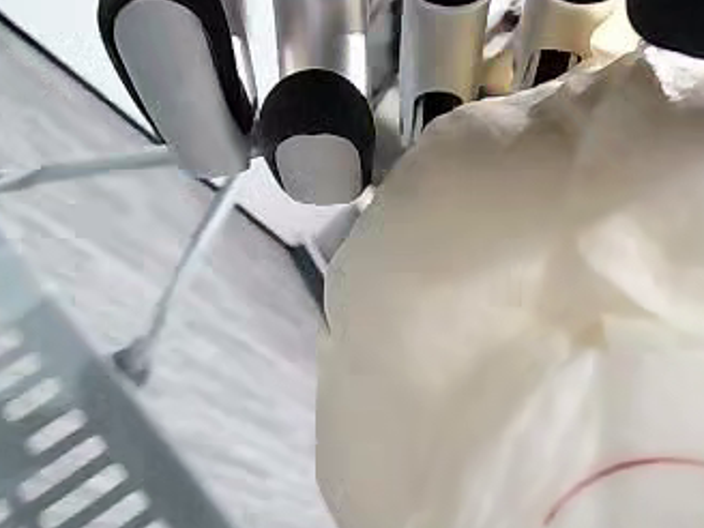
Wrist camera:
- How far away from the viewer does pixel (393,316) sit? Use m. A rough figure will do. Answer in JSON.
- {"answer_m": 0.09}
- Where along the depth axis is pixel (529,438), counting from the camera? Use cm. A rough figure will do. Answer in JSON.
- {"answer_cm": 8}
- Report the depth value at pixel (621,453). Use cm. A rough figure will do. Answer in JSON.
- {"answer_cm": 7}
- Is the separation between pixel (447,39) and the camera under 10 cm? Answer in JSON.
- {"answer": false}
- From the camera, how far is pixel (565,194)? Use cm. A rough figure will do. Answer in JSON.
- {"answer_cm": 8}
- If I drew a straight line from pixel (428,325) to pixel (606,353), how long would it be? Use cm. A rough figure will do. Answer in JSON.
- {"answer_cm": 2}
